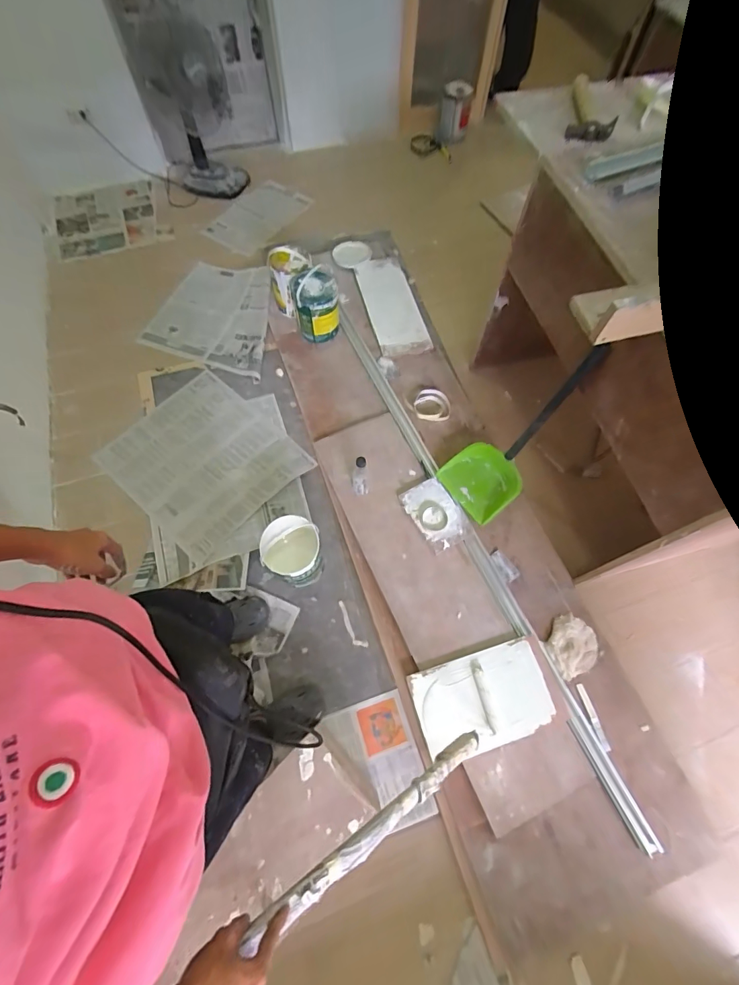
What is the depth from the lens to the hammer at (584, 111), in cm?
111.0
